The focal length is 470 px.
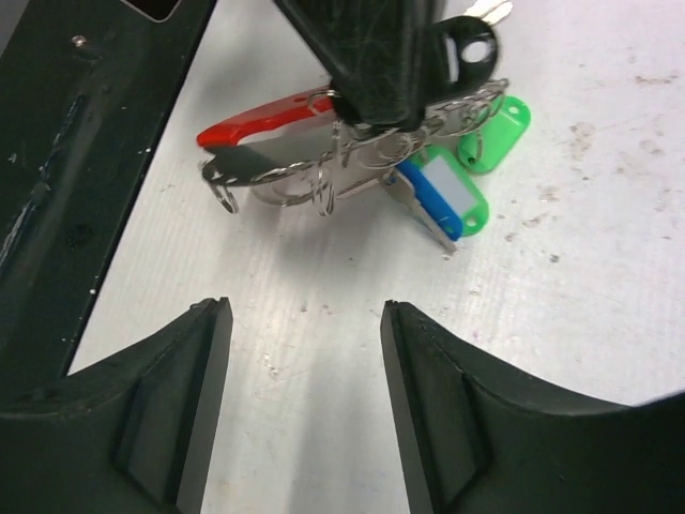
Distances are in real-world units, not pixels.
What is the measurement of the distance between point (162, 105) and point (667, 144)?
0.898 ft

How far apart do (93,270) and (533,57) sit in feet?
0.879

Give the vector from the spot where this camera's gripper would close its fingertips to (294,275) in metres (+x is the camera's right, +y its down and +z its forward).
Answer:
(-0.012, -0.008, 0.087)

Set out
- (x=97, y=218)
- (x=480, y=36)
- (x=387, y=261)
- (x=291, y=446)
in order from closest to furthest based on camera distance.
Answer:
(x=480, y=36), (x=291, y=446), (x=387, y=261), (x=97, y=218)

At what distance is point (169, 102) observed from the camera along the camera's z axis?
0.898 ft

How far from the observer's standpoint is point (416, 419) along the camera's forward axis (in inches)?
4.24

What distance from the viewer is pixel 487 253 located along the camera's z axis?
230 millimetres

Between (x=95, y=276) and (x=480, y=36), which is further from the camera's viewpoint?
(x=95, y=276)

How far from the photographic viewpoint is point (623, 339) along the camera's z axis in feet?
0.700

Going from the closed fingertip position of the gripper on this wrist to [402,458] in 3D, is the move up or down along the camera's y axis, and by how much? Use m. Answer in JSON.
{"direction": "down", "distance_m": 0.036}

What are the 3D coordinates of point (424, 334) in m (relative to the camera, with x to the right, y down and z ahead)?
(0.019, 0.018, 0.110)

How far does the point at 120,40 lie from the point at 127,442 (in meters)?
0.298

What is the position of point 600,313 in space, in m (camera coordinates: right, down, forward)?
(0.117, 0.026, 0.218)

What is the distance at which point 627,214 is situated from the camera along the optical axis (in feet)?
0.751

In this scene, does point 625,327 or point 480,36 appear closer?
point 480,36

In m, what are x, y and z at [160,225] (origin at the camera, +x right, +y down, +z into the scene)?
(-0.101, -0.018, 0.251)

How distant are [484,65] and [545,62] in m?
0.164

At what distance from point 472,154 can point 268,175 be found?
4.56 inches

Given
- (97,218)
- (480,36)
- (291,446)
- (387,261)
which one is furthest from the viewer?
(97,218)

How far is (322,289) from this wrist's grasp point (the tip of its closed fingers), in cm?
8.4

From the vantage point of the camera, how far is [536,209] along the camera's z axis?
234mm

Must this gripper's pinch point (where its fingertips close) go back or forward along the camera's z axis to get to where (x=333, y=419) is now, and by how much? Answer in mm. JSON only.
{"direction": "forward", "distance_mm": 66}

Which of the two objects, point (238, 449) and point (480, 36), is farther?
point (238, 449)

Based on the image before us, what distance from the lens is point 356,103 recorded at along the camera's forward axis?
0.128 meters

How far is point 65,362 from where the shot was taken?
0.234 metres

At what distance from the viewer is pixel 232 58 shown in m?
0.278

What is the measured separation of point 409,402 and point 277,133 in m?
0.119
